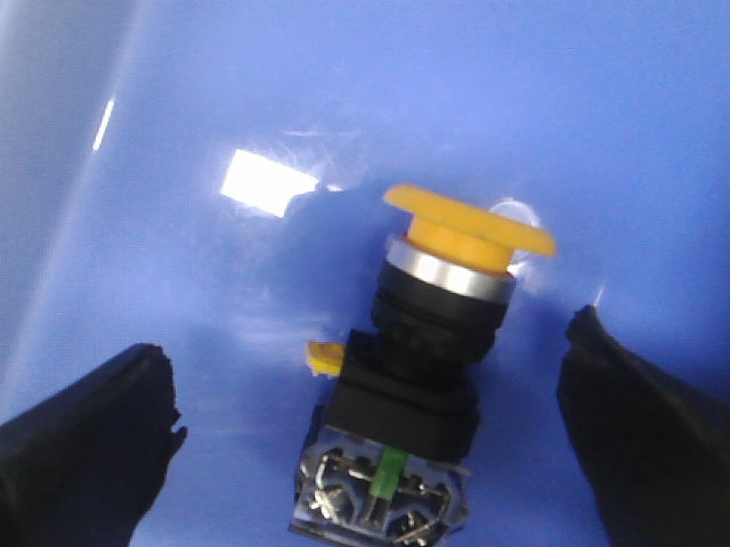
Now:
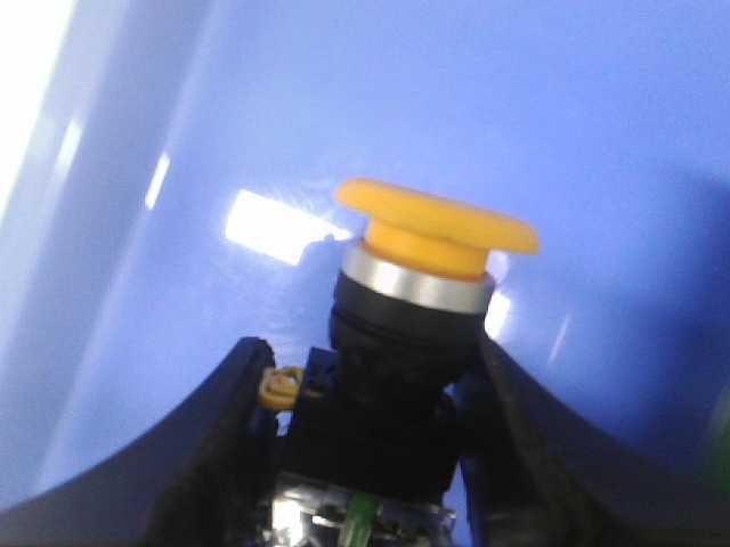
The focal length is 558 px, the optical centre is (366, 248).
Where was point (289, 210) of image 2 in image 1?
[270, 164]
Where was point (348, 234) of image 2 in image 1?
[341, 187]
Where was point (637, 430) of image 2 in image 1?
hidden
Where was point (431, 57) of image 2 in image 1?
out of view
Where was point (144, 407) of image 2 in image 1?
hidden
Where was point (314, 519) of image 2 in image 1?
moved
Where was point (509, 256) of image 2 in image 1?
[533, 209]
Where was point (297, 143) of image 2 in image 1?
[276, 82]
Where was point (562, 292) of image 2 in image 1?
[597, 249]
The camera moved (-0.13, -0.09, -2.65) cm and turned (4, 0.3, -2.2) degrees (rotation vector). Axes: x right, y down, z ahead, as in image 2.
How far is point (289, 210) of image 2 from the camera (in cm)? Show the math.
Match in image 1: (270, 164)
Lens distortion: small
Corrected for the turn = (270, 164) rotated by (-4, -0.3, 2.2) degrees = (270, 200)
Disparity in x = 270 - 289 = -19 px
Pixels from centre = 270 - 366 = -96 px
Depth = (focal length · move right - pixels from centre · move ahead) / disparity = (558 · (-0.13) - (-96) · (-2.65)) / (-19) = (-72.54 - 254.4) / (-19) = -326.94 / (-19) = 17.2 cm
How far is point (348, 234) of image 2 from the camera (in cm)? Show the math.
Match in image 1: (341, 187)
Lens distortion: small
Corrected for the turn = (341, 187) rotated by (-4, -0.3, 2.2) degrees = (340, 225)
Disparity in y = 225 - 234 = -9 px, too small to triangulate
Estimated depth ≈ 17.7 cm
